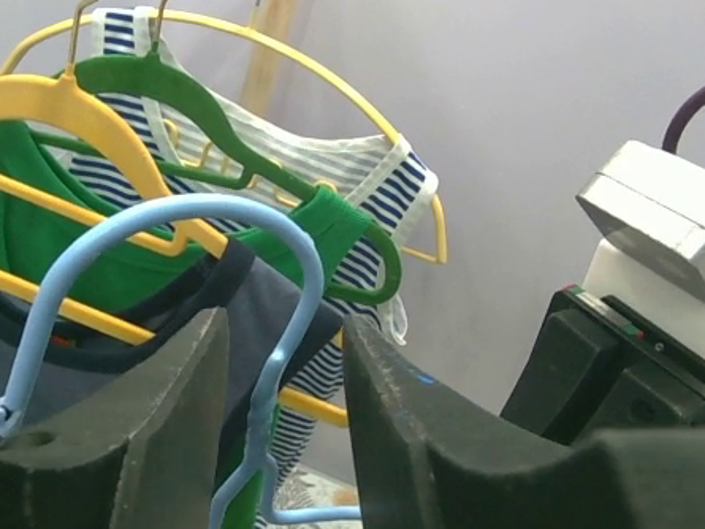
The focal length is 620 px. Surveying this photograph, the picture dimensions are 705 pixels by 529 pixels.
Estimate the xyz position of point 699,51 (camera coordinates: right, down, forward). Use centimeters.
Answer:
(28.4, -17.5, 53.3)

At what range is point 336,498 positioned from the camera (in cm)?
78.0

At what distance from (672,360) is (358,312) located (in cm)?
34.7

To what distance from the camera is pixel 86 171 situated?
388mm

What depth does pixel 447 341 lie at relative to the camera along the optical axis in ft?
2.308

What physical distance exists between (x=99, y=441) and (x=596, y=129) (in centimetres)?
57.5

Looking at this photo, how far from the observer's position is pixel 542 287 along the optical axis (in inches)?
25.64

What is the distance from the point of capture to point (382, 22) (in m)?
0.562

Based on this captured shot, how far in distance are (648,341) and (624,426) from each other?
31mm

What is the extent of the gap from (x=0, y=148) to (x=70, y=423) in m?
0.316

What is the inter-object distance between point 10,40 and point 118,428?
0.734 metres

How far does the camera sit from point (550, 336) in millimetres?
218

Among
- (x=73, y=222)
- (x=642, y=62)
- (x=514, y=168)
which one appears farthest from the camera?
(x=514, y=168)

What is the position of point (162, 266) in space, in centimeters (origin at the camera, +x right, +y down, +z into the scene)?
(-10.6, 0.1, 33.9)

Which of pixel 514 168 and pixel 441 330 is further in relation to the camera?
pixel 441 330

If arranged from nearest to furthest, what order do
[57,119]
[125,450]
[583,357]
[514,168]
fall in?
[125,450], [583,357], [57,119], [514,168]

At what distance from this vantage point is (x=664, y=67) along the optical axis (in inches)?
21.31

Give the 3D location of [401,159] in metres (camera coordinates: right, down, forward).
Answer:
(0.037, -0.080, 0.480)

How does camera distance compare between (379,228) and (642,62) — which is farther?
(642,62)

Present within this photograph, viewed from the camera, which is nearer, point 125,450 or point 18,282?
point 125,450

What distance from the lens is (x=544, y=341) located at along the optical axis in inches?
8.68

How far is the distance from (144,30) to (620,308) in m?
0.394

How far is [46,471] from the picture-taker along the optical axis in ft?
0.135
